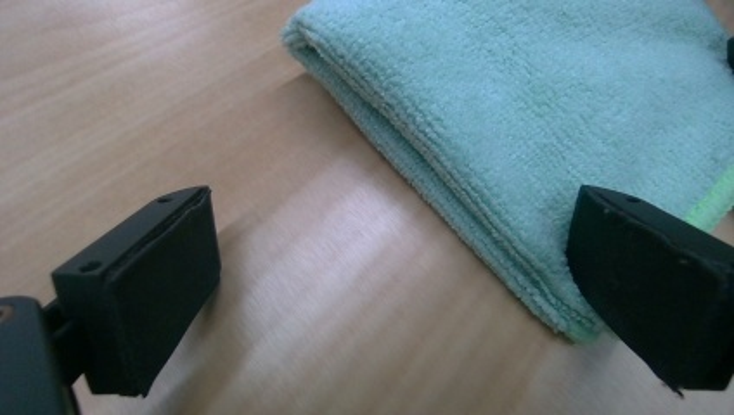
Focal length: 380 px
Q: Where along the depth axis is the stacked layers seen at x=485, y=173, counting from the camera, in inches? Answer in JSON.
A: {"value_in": 3.5}
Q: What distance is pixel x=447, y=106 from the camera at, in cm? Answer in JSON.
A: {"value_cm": 9.2}
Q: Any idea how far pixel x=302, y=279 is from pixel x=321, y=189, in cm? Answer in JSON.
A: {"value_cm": 2.6}
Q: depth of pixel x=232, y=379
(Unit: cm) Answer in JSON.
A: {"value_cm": 8.6}
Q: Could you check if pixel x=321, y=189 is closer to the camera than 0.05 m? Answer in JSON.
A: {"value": false}
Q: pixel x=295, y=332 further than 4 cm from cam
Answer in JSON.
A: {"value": true}
